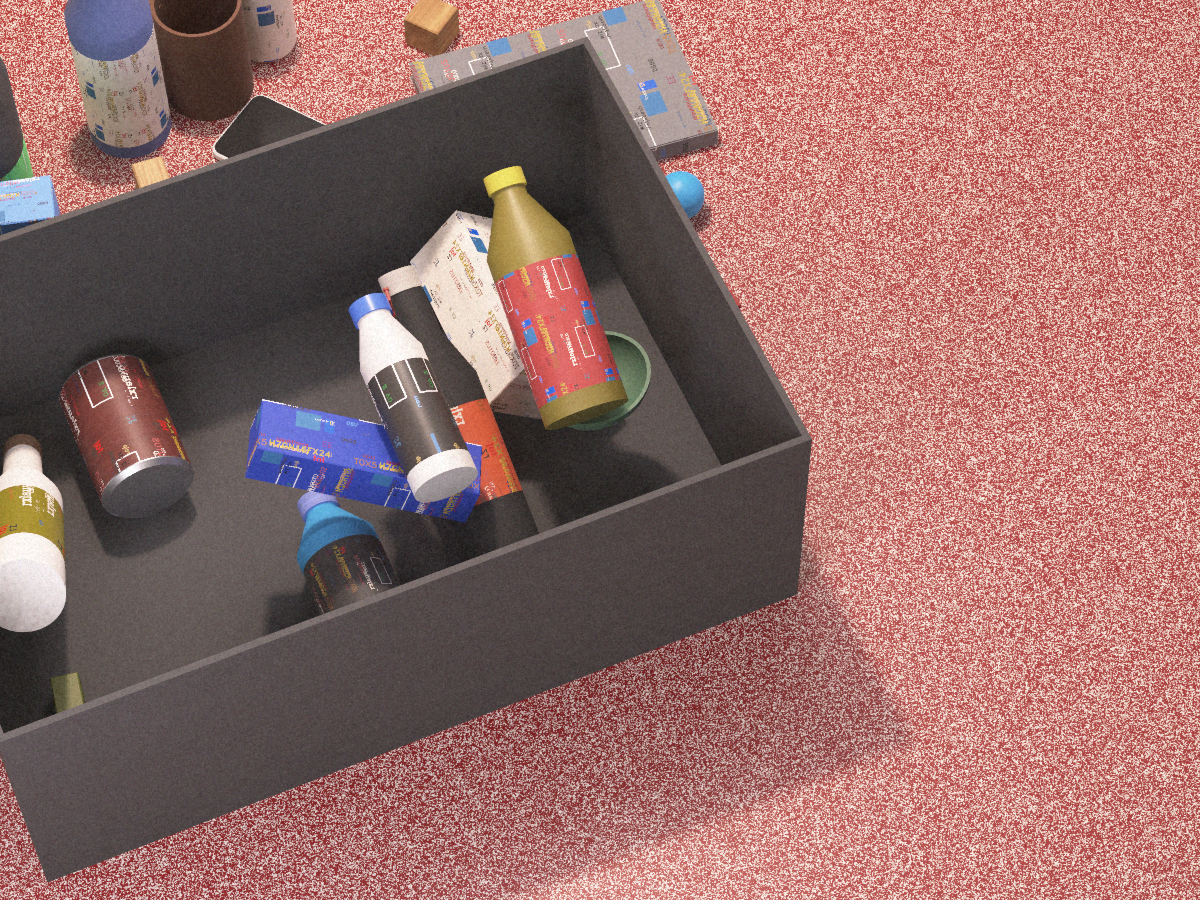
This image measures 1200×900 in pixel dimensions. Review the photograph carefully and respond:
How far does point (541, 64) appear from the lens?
2.47 m

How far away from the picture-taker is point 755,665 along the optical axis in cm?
242.6

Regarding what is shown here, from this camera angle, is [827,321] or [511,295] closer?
[511,295]

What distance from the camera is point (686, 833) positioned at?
2.35m

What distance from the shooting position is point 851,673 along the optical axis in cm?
242.2

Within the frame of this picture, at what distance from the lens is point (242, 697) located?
223.3 cm

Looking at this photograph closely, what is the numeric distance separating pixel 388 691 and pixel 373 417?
0.30 m

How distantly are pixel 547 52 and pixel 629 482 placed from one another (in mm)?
338

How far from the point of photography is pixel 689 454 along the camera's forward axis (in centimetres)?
252.3

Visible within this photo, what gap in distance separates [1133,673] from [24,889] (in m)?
0.84

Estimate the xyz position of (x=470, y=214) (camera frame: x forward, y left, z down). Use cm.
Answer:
(252.9, 10.2, -18.5)

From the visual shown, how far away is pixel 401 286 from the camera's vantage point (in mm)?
2447

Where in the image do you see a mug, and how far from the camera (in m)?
[203,56], 2.636 m

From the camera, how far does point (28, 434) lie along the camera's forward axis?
253.6 centimetres

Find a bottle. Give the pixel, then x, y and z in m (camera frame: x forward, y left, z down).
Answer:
[410,403], at (2.327, 0.137, -0.034)

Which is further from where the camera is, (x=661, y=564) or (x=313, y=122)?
(x=313, y=122)

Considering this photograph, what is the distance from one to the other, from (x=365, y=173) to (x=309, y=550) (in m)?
0.30

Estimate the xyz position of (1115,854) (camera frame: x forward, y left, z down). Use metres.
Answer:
(2.341, -0.375, 0.294)
